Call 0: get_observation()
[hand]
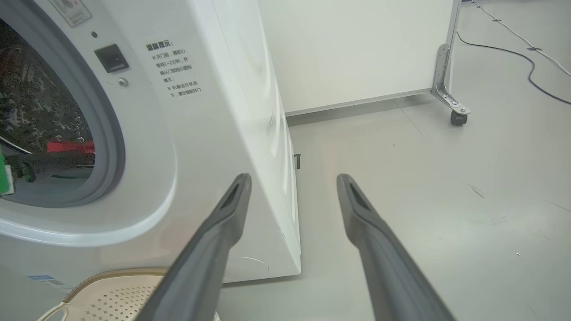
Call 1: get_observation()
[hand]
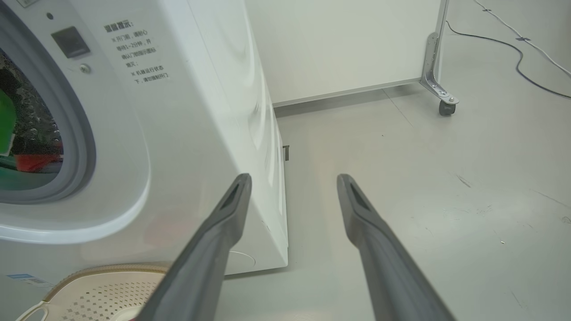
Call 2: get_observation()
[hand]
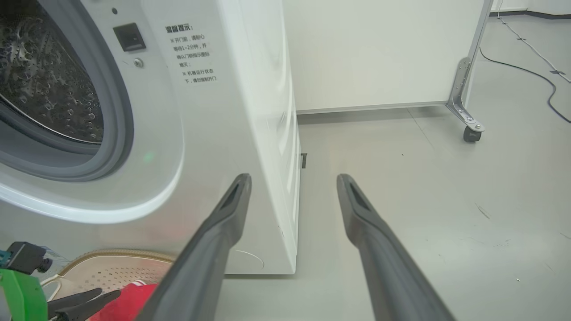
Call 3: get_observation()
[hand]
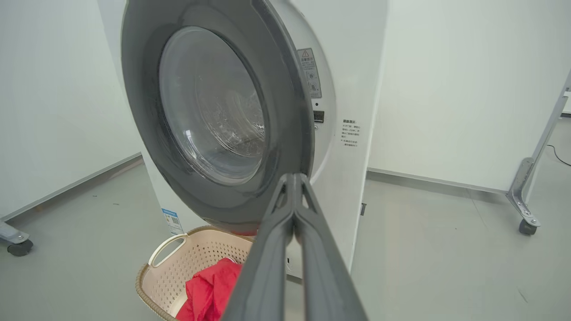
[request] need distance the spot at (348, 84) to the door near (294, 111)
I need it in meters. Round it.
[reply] 0.10m
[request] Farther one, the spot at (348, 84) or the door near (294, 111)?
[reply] The spot at (348, 84)
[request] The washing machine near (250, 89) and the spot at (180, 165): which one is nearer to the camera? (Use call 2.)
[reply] The washing machine near (250, 89)
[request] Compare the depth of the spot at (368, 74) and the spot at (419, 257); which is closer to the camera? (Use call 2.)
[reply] The spot at (419, 257)
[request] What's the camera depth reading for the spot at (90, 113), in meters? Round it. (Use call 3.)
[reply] 0.88m
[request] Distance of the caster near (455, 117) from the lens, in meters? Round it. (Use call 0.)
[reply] 0.67m
